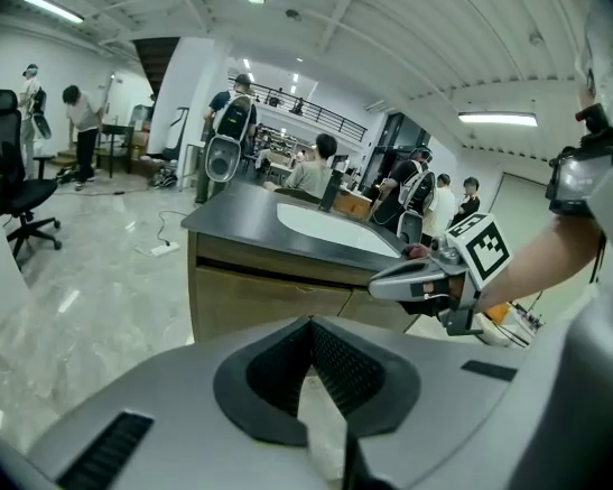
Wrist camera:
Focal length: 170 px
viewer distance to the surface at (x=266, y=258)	32.5 cm
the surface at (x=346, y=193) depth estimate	258.1 cm
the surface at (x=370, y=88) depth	215.8 cm
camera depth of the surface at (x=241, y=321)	40.8 cm
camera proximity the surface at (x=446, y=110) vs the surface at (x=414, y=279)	the surface at (x=414, y=279)
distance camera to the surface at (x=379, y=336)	7.5 cm
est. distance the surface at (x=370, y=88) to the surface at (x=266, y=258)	352.2 cm
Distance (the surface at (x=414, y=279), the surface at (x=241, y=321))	40.3 cm
